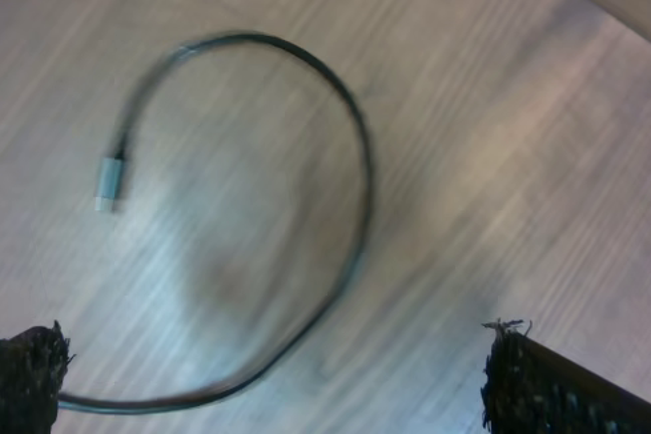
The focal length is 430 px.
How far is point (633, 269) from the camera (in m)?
0.235
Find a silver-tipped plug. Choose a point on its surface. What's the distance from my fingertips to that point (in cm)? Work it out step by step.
Where the fingertips would meet: pixel (280, 350), depth ≈ 9.5 cm
Silver-tipped plug: pixel (112, 163), depth ≈ 22.8 cm
Ahead = object depth - fingertip depth = 22.8 - 9.5 = 13.3 cm
Right of the fingertips ≈ -8.9 cm
Down from the fingertips ≈ -5.0 cm
Distance = √(ahead² + right² + down²) = √(13.3² + (-8.9)² + (-5.0)²) = 16.8 cm
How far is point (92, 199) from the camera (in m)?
0.226
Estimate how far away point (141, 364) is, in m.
0.223
